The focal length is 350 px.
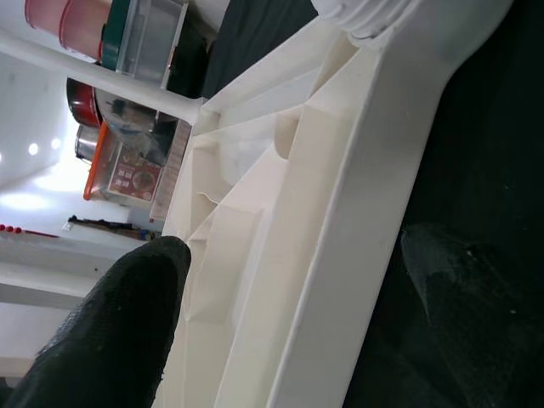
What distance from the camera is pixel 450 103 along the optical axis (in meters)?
0.15

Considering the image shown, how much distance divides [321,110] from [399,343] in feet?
0.41

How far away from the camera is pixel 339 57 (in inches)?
6.84

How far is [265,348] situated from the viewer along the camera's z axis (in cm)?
20.6

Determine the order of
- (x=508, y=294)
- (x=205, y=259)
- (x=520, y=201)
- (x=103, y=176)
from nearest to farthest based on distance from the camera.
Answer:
(x=508, y=294)
(x=520, y=201)
(x=205, y=259)
(x=103, y=176)

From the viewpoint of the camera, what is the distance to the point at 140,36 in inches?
37.86

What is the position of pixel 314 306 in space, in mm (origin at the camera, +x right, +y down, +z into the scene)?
(17, 43, 151)

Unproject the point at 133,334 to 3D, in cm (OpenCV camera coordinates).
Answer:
(-2.7, 2.4, 6.6)

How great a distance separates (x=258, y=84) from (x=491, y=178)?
266 millimetres

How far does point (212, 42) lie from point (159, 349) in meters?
1.16

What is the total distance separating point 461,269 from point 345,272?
0.09 m

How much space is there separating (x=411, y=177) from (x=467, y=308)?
9.7 centimetres

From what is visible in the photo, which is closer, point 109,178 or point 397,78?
point 397,78

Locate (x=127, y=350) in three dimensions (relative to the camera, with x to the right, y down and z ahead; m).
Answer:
(-0.027, 0.026, 0.063)

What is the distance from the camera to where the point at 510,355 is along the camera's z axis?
0.198 feet

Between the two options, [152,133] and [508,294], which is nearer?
[508,294]

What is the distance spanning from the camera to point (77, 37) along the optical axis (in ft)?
3.64

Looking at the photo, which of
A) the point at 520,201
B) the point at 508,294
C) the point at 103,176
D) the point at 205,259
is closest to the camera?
the point at 508,294

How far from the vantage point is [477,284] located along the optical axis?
0.07 m

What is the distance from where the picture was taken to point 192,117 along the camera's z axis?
57.6cm

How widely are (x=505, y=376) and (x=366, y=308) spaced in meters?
0.10

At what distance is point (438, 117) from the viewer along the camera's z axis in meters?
0.16

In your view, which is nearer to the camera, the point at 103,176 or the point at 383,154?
the point at 383,154
